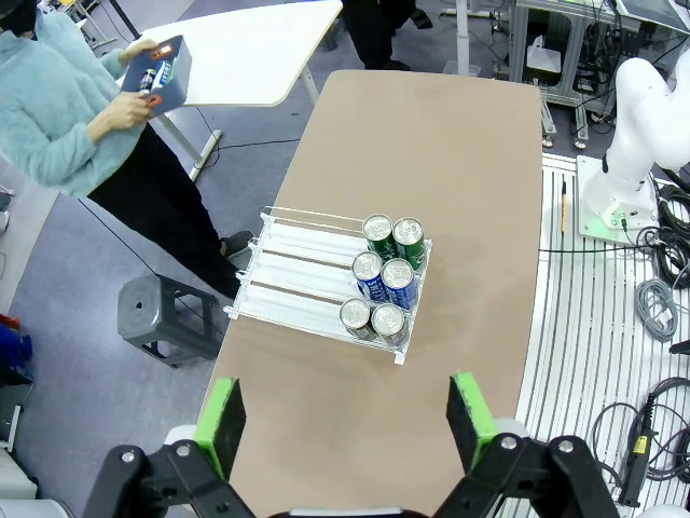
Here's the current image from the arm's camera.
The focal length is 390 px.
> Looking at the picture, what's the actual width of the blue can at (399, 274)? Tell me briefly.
It's about 1.9 inches across.
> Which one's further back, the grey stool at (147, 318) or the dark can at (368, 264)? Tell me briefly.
The grey stool lies farther out.
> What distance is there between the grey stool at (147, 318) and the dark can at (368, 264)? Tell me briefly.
About 45.8 inches, straight-line.
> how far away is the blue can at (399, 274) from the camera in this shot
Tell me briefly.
24.0 inches.
